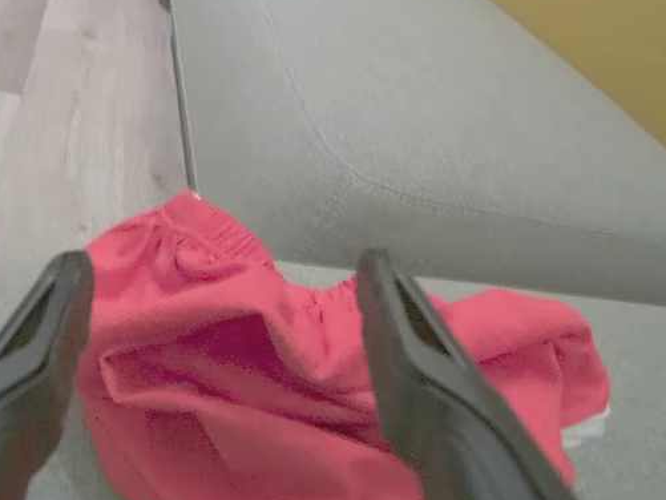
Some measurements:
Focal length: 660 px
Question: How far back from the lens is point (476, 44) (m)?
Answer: About 0.927 meters.

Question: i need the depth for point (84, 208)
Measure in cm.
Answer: It's 92.5 centimeters away.

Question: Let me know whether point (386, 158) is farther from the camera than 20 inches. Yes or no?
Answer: Yes

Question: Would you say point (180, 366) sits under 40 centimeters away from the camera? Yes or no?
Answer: Yes

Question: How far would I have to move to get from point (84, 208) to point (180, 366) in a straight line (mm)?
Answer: approx 780 millimeters

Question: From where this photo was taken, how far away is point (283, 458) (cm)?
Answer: Point (283, 458) sits about 20.9 centimeters away.

